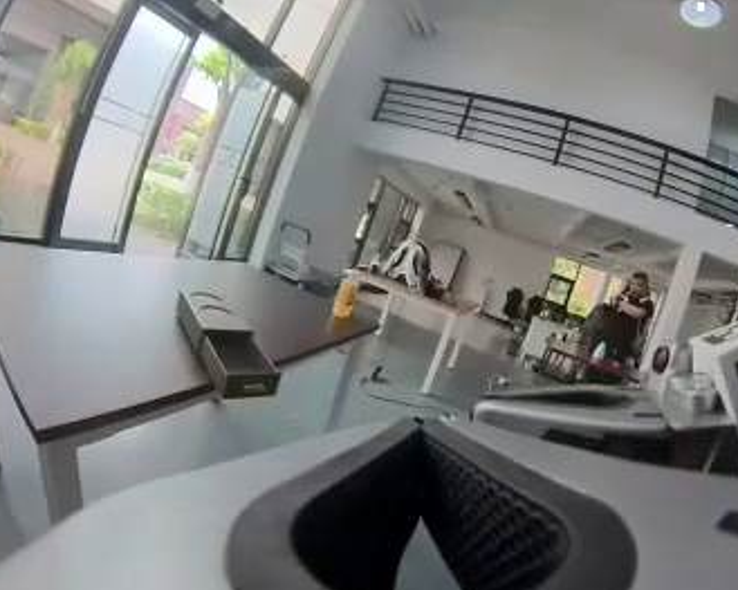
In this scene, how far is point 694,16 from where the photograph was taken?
2.13 metres

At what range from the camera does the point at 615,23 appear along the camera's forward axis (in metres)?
3.35

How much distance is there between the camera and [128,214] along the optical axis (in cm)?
302.6

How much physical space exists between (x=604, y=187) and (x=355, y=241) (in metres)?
4.36

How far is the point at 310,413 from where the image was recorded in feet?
6.59

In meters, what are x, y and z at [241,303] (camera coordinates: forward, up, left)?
(1.138, -0.036, 0.434)

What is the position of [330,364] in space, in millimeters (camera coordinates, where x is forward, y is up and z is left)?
(2809, -574, 315)

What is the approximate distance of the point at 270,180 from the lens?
4.39 metres

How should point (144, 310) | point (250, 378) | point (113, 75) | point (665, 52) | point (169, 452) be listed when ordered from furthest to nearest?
1. point (665, 52)
2. point (113, 75)
3. point (169, 452)
4. point (144, 310)
5. point (250, 378)

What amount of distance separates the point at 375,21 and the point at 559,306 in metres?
7.20

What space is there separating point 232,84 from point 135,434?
370.2 centimetres

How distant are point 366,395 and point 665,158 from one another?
482.4cm

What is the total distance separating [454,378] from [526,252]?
538.3 centimetres

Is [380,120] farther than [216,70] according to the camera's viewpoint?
Yes

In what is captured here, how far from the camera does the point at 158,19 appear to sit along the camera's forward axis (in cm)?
232.0

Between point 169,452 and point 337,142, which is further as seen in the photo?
point 337,142

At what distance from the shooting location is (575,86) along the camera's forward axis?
12.367 ft

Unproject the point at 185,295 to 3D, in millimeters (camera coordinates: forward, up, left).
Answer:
(830, -8, 469)

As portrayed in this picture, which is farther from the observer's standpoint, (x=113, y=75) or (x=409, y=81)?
(x=409, y=81)

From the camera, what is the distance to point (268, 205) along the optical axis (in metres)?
4.43

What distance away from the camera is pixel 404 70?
484.5cm

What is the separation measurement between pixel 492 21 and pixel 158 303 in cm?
605.4

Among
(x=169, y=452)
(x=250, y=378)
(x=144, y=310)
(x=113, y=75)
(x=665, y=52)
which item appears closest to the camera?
(x=250, y=378)
